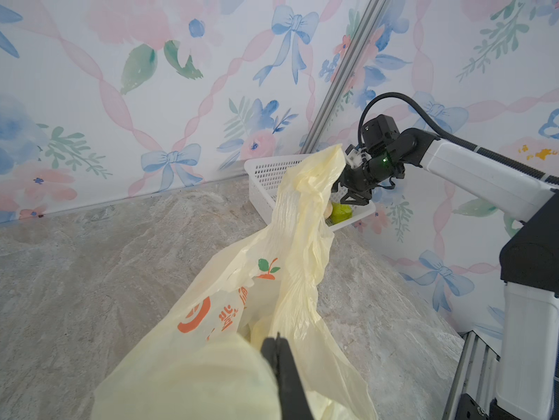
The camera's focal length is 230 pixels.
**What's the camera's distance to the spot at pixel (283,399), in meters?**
It's about 0.063 m away.

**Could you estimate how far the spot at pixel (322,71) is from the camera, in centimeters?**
Approximately 70.0 cm.

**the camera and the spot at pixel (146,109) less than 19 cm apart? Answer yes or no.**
no

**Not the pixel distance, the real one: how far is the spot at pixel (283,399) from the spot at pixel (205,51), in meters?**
About 0.546 m.

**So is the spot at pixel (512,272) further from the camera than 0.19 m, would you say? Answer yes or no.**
yes

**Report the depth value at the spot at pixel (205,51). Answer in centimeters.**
Somewhere near 46.5 cm.

